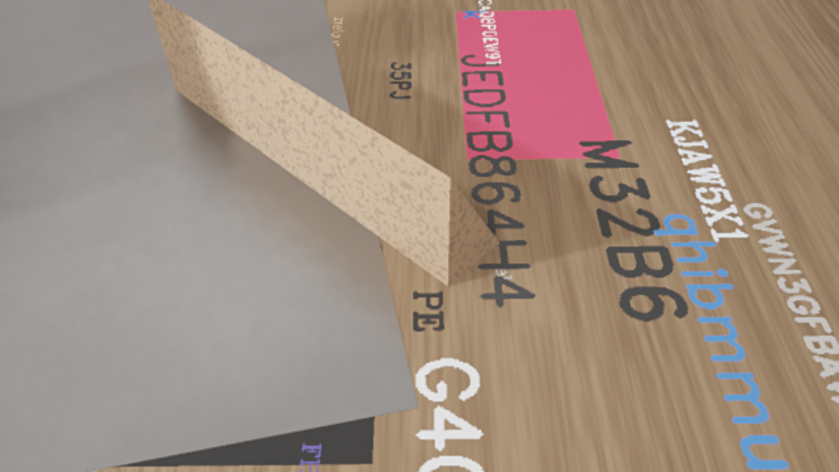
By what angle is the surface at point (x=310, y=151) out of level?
Around 90 degrees
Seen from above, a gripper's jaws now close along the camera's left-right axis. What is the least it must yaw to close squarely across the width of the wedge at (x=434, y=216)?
Around 45 degrees
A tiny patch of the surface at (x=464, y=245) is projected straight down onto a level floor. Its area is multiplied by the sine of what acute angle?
Around 0 degrees
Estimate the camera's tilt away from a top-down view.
Around 44 degrees
